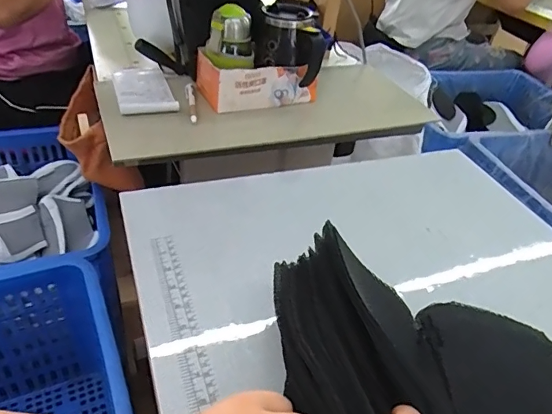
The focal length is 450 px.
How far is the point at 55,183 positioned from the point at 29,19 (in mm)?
344

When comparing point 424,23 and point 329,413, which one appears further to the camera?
point 424,23

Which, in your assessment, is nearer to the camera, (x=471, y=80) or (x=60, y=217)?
(x=60, y=217)

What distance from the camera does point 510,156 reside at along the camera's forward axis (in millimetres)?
1222

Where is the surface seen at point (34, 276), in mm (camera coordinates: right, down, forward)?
(-348, 101, 649)

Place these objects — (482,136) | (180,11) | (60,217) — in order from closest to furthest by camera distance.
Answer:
(180,11)
(60,217)
(482,136)

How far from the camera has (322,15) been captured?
3.121ft

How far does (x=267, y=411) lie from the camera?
0.277m

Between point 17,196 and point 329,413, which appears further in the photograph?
point 17,196

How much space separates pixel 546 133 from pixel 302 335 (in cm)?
116.4

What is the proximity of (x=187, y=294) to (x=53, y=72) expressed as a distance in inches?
34.60

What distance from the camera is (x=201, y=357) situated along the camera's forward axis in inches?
15.87

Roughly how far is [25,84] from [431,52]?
51.19 inches

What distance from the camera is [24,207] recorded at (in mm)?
879

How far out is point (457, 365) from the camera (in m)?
0.362

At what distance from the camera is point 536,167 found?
4.125 ft

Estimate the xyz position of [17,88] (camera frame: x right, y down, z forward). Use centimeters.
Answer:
(-60.3, -27.6, 105.1)

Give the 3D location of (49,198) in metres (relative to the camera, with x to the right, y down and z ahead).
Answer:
(-0.465, -0.018, 0.923)

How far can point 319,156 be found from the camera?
82.2cm

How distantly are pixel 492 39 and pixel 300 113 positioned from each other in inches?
72.98

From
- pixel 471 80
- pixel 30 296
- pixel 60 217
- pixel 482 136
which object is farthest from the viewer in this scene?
pixel 471 80

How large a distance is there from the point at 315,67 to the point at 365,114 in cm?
73.1

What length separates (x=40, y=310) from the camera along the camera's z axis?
701mm
